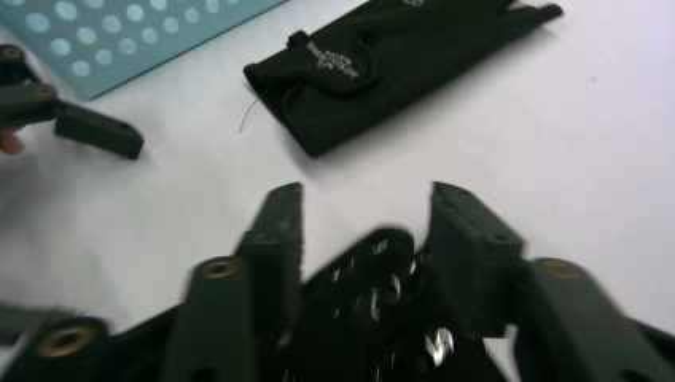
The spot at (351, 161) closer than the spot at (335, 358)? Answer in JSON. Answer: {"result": false}
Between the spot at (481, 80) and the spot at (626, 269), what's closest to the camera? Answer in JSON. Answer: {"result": "spot at (626, 269)"}
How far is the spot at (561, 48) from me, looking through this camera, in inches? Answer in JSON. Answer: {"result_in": 8.2}
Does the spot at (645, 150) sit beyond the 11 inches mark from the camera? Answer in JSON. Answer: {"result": false}
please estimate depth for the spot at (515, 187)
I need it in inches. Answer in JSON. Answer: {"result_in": 6.6}
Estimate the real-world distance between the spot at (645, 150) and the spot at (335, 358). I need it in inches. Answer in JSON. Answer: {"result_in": 7.1}
